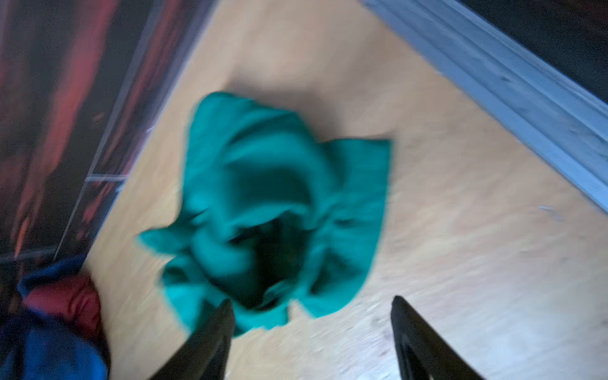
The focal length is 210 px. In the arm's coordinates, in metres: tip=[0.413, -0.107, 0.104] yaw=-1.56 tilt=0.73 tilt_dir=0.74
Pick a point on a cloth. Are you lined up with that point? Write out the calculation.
Cloth: pixel (250, 186)
Spot straight below the gripper: (359, 257)
Offset right in the image ≈ -0.061 m
Offset up in the image ≈ 0.053 m
Image right, in the arm's axes = (cos(yaw), sin(yaw)) = (cos(-1.56), sin(-1.56)) = (0.011, -1.000)
Image up, in the arm's axes = (-sin(yaw), cos(yaw)) = (1.000, 0.011)
Move = offset right · image right + offset up · image up = -0.061 · (0.011, -1.000) + 0.053 · (1.000, 0.011) = (0.052, 0.062) m
Target = tip + move = (0.413, -0.107) + (0.052, 0.062) = (0.465, -0.045) m
Length of the move = √(0.052² + 0.062²) = 0.081 m
Lined up (within 0.02 m)? 0.081 ≥ 0.02, so no
